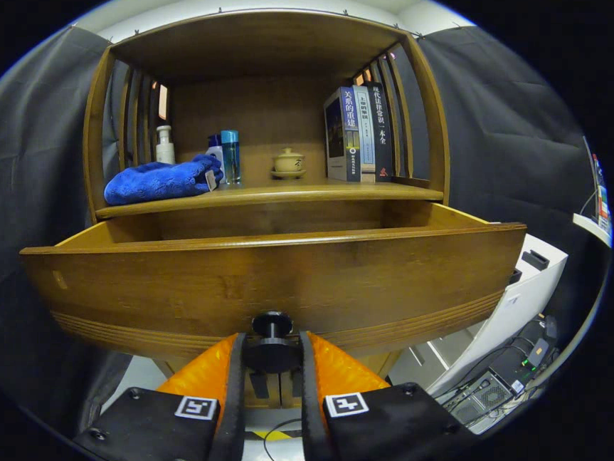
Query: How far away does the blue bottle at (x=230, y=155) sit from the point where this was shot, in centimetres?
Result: 49.1 centimetres
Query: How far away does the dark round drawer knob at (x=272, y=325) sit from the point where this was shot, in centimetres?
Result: 13.0 centimetres
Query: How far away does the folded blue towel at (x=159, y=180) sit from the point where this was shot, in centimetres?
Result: 27.4 centimetres
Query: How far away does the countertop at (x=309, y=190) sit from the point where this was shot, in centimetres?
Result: 30.6 centimetres
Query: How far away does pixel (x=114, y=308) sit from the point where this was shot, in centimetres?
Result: 12.3 centimetres
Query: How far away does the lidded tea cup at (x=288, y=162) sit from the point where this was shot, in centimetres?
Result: 52.9 centimetres
